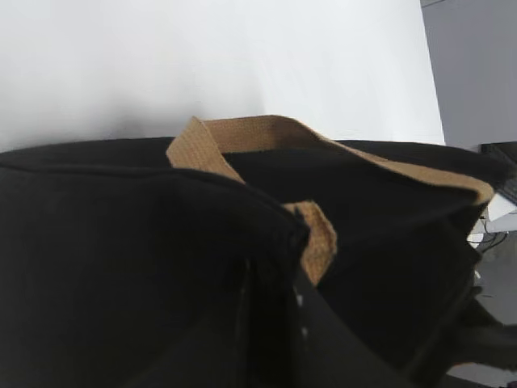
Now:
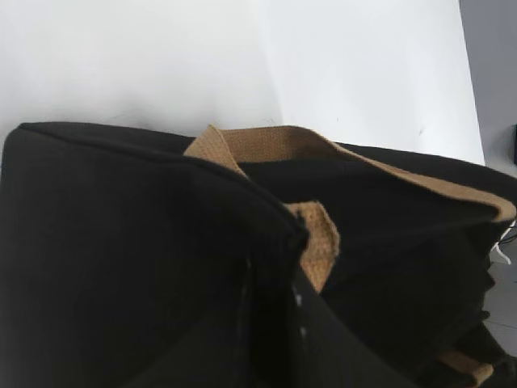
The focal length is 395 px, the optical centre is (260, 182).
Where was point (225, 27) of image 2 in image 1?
[176, 50]
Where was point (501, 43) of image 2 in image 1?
[463, 64]
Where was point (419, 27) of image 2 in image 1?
[382, 50]
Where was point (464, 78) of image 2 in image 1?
[428, 100]
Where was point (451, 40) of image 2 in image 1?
[414, 62]
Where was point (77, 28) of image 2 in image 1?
[1, 53]
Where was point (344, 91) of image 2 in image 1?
[307, 116]
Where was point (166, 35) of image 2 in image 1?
[106, 59]
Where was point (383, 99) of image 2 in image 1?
[347, 123]
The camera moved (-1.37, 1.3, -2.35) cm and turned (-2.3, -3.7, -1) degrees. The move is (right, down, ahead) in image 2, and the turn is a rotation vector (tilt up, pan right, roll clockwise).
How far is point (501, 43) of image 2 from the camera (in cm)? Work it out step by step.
Match in image 1: (463, 64)
Lens distortion: small
With the camera's turn undone = (463, 64) rotated by (2.3, 3.7, 1) degrees = (502, 46)
Disparity in y = 46 − 43 = 3 px, too small to triangulate
Depth ≈ 80.3 cm
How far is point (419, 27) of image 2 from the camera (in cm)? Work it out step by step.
Match in image 1: (382, 50)
Lens distortion: small
With the camera's turn undone = (382, 50) rotated by (2.3, 3.7, 1) degrees = (415, 31)
Disparity in x = 415 − 419 = -4 px, too small to triangulate
Depth ≈ 46.3 cm
